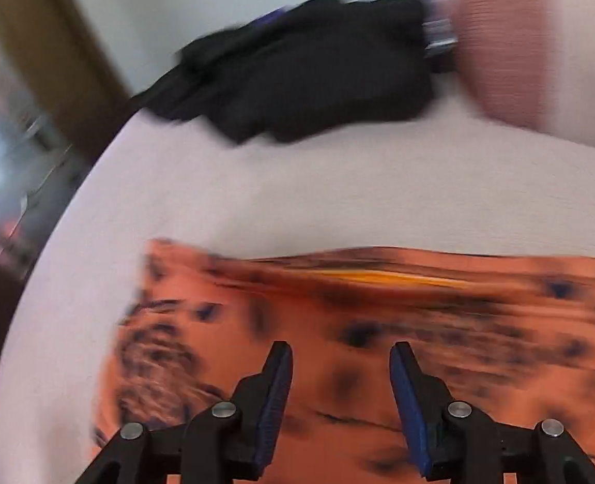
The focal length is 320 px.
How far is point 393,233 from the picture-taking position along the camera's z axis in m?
0.22

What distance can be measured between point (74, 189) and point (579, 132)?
3.396 ft

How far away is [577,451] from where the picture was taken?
0.134 feet

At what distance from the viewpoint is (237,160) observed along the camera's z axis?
0.32 meters

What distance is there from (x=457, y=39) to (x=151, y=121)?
46.6 centimetres

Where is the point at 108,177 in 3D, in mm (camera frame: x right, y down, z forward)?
(-289, -101, 413)

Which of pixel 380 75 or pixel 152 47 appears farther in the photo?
pixel 152 47

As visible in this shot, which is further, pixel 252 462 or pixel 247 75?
pixel 247 75

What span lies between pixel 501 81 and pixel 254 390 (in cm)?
39.2

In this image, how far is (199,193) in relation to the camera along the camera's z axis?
30.7 cm

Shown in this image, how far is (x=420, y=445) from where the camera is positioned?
0.06 m

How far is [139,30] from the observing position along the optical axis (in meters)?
0.69

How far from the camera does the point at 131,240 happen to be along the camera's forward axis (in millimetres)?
302

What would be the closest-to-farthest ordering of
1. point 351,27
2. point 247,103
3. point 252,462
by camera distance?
point 252,462
point 351,27
point 247,103

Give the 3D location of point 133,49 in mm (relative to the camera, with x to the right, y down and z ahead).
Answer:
(-493, -560, 706)

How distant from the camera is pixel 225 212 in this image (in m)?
0.28

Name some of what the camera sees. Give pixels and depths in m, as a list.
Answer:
- black garment [310,76]: 0.295 m

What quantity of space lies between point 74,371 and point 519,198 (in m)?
0.42
